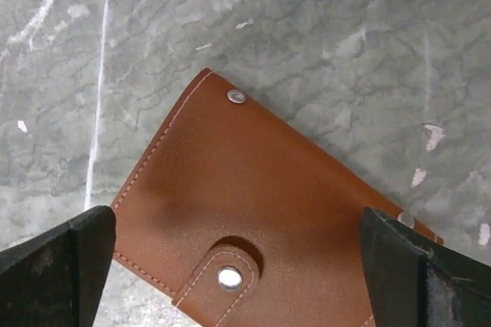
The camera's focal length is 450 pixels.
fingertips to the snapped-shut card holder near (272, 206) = 17mm.
